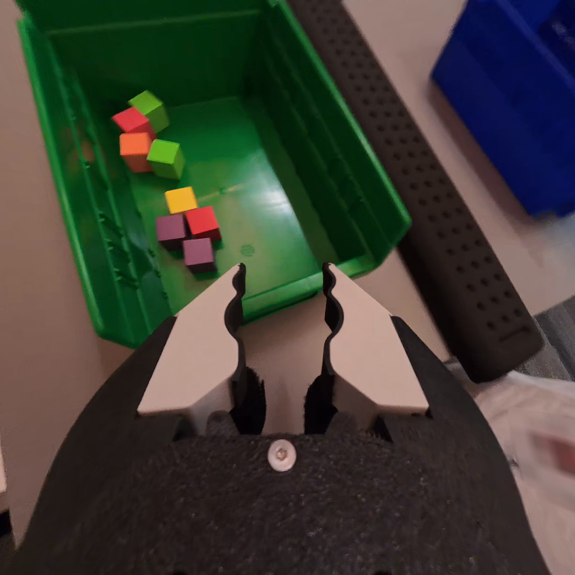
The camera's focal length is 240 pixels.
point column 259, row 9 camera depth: 243 millimeters.
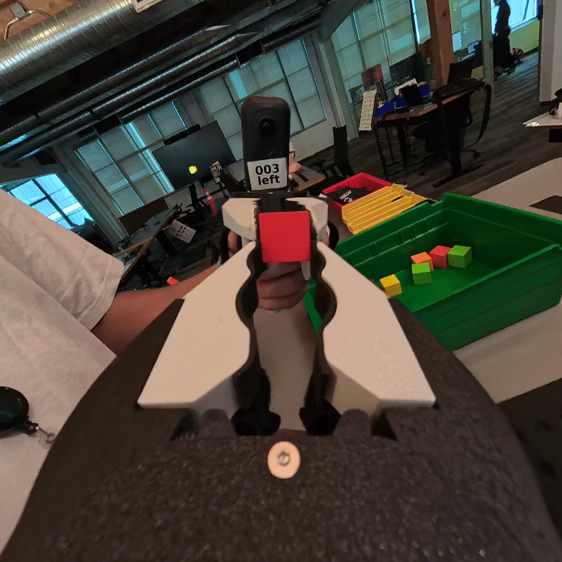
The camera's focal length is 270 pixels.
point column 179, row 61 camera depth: 4820 millimeters.
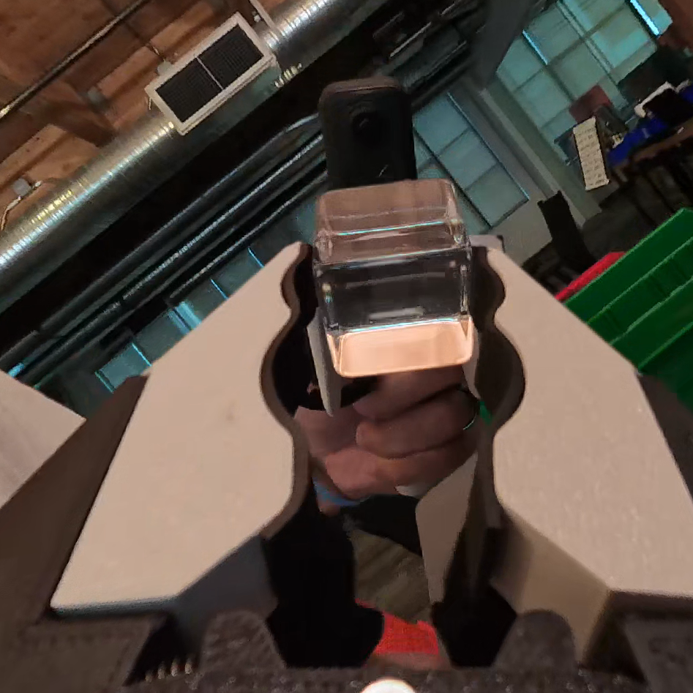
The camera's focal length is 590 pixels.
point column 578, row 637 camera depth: 65 millimeters.
